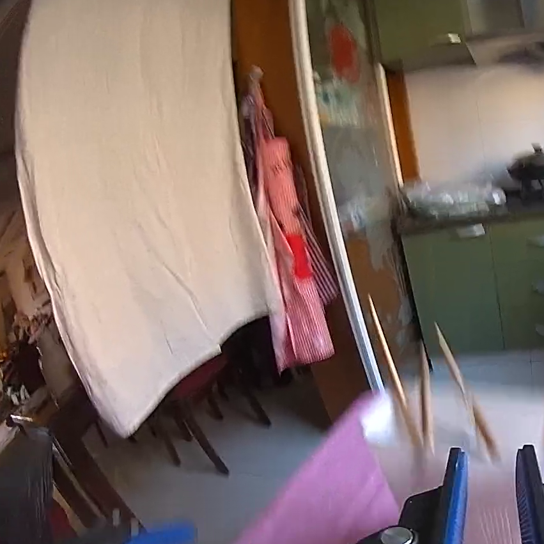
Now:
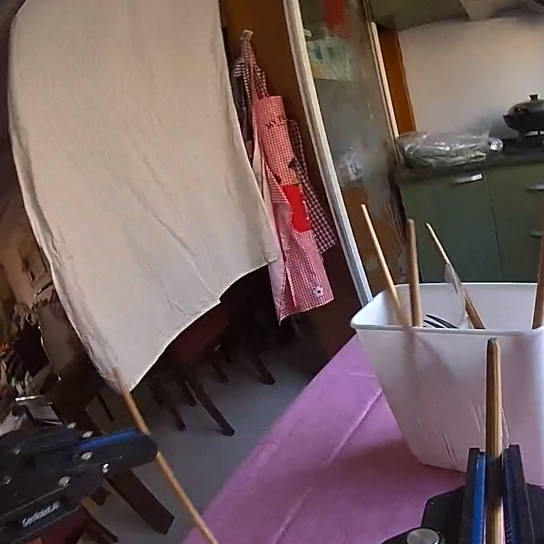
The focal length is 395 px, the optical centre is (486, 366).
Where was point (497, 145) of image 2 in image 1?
[500, 198]
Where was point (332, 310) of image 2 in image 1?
[332, 361]
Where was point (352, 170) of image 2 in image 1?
[355, 220]
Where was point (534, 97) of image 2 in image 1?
[537, 148]
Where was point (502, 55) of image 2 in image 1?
[506, 103]
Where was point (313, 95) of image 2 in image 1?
[319, 140]
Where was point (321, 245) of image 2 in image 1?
[322, 295]
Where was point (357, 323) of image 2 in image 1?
[367, 431]
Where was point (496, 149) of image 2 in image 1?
[499, 203]
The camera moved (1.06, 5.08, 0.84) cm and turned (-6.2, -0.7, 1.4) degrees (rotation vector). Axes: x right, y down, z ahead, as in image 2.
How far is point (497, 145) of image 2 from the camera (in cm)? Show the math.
Match in image 1: (500, 198)
Lens distortion: too large to triangulate
Depth: about 165.1 cm
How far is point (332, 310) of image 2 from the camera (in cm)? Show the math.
Match in image 1: (332, 361)
Lens distortion: too large to triangulate
Depth: about 140.4 cm
